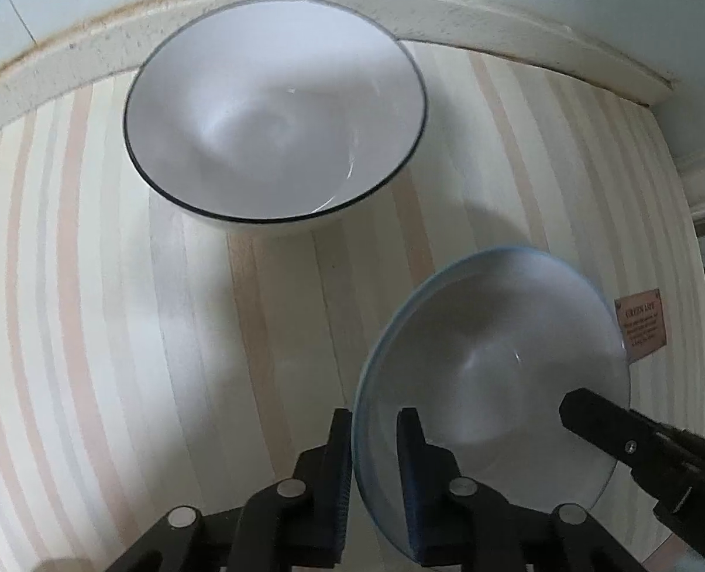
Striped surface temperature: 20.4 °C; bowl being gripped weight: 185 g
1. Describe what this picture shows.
Two pale bowls with darker rims sit on a striped surface, with black gripper fingers around the edge of the nearer one and another black gripper part at the right.
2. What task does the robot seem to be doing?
It seems to be gripping the edge of a bowl to pick it up or move it.
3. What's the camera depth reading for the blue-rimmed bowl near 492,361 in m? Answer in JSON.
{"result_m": 0.146}
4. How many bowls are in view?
There are two bowls.
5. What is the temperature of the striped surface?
20.4 °C
